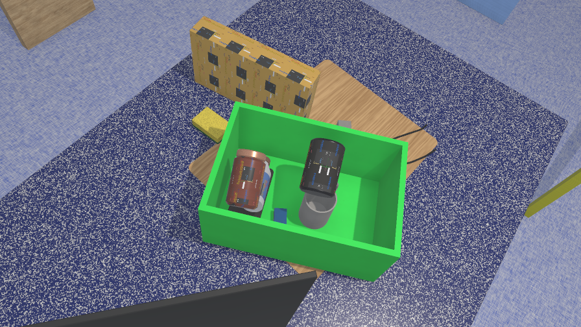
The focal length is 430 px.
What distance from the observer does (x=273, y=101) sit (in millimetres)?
1047

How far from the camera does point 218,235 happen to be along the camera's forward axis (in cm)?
88.1

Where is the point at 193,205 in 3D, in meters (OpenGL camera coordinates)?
(-0.219, -0.095, -0.971)

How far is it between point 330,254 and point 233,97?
49.9 cm

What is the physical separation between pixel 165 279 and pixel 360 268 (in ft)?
1.315

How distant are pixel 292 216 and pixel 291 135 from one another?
184 mm

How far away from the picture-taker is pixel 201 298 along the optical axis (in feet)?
1.511

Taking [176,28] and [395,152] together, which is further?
[176,28]

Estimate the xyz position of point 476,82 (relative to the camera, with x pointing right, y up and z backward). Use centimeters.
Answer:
(55.1, 23.9, -127.4)

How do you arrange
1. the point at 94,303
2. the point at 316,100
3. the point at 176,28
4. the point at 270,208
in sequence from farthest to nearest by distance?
the point at 176,28 > the point at 316,100 > the point at 270,208 > the point at 94,303

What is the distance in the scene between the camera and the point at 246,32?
1.264 meters

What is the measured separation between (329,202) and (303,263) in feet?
0.478

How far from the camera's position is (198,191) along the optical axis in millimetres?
990

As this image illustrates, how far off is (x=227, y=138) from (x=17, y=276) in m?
0.497

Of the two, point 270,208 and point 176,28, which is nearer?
point 270,208

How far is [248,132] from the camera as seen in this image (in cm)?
98.8

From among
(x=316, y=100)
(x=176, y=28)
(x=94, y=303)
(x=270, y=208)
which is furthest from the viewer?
(x=176, y=28)

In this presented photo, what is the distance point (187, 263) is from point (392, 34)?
0.921 meters

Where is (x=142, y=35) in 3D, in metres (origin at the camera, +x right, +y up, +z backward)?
(-0.835, 0.721, -2.421)

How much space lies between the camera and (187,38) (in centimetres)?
245.0

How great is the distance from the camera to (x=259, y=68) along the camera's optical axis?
38.51 inches

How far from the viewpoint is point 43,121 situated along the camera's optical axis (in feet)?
6.786
